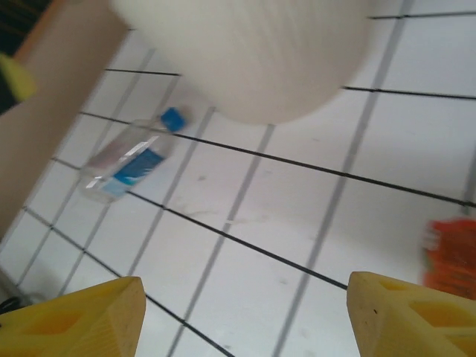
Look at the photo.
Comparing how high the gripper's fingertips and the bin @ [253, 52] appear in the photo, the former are lower.
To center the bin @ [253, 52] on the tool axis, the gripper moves 0.4 inches right and 2.4 inches up.
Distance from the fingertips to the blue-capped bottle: 12.6 inches.
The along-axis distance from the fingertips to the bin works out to 7.6 inches.
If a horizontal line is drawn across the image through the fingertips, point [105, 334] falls below it.
